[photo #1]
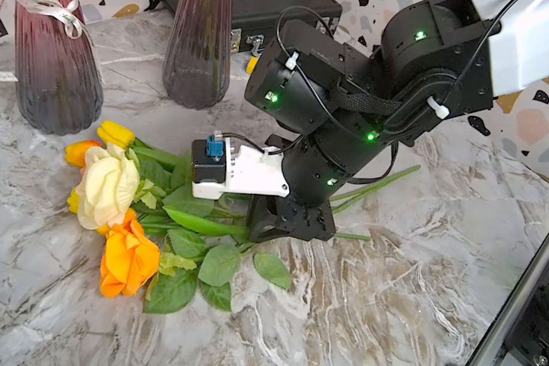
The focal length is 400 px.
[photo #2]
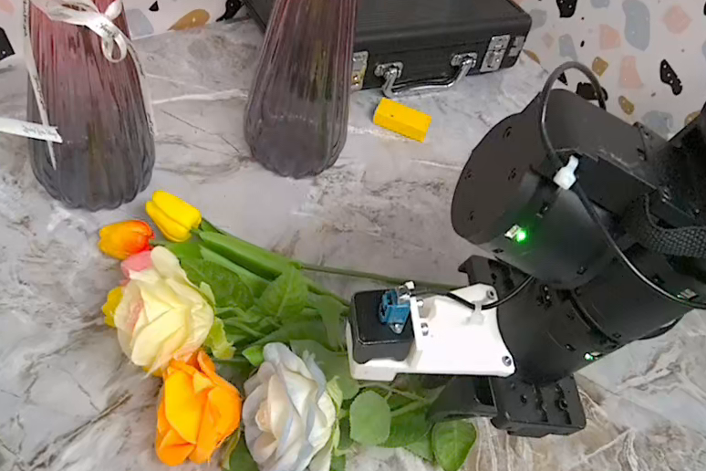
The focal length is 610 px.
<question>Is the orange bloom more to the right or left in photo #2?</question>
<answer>left</answer>
